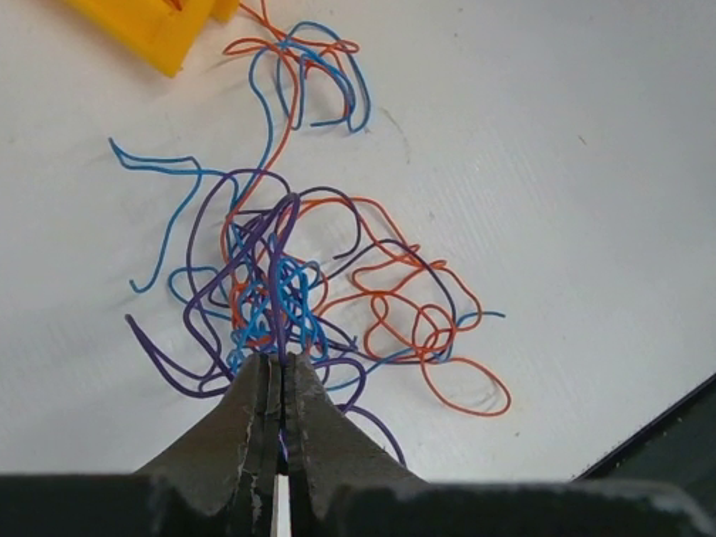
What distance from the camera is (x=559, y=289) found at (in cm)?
37.5

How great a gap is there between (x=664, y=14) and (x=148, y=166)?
0.348 m

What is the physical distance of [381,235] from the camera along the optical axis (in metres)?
0.341

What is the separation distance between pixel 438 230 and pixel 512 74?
11.0cm

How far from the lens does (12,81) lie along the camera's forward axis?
0.938 ft

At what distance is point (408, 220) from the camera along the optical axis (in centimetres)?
34.8

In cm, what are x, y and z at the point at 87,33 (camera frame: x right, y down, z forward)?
(-13.7, -11.9, 30.2)

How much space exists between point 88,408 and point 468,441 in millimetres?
200

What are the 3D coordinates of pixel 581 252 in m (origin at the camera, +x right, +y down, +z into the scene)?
(0.132, -0.009, 0.383)

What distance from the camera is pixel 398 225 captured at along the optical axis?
34.6 centimetres

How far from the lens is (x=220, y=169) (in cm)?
31.6

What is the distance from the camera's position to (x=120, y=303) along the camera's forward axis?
28.9 cm

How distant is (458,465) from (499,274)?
10.9 cm

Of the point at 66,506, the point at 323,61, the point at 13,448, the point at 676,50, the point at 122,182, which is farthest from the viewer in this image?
the point at 676,50

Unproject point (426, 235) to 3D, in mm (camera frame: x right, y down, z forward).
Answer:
(37, -18, 351)

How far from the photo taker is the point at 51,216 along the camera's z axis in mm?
284

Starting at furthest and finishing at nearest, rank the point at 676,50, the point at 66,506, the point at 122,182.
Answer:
the point at 676,50 → the point at 122,182 → the point at 66,506

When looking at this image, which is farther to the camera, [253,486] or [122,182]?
[122,182]

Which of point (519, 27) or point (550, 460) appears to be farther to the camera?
point (519, 27)

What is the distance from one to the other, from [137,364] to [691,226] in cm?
34.8

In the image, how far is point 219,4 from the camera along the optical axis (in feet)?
1.018

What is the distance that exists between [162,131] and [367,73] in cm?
11.9
